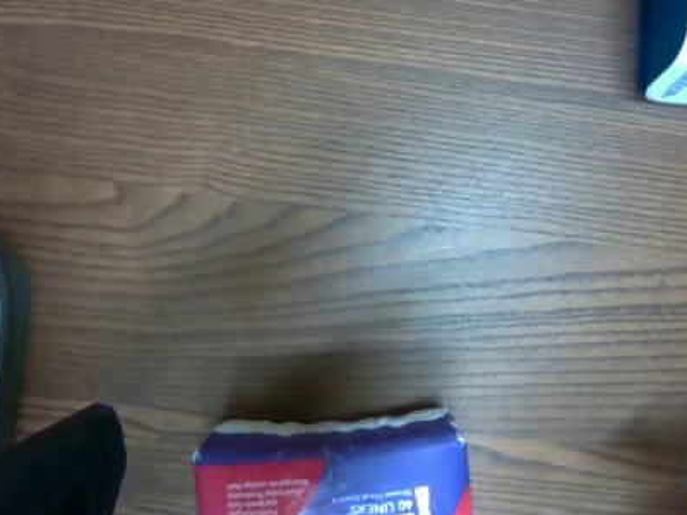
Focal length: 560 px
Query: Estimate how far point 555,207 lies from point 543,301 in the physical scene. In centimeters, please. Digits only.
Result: 5.7
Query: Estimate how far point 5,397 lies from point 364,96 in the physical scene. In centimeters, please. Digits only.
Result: 25.5
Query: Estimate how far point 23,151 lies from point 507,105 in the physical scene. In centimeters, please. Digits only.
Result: 28.1
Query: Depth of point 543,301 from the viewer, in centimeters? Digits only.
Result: 32.3
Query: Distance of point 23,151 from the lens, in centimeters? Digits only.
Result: 33.3
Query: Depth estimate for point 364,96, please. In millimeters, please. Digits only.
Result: 328
